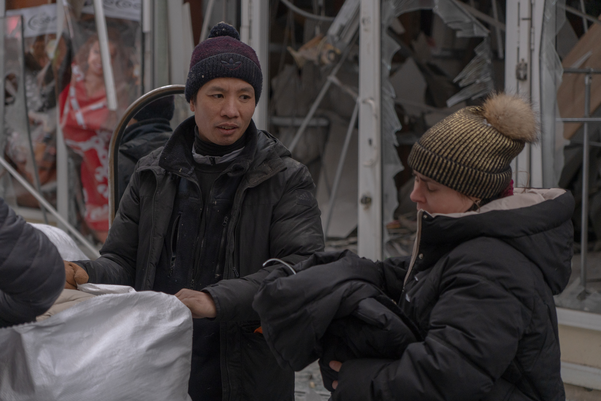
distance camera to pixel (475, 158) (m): 2.3
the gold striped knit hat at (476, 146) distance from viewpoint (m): 2.3
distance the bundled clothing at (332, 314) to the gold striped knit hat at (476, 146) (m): 0.6
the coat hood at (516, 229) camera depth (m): 2.2
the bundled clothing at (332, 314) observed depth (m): 2.2
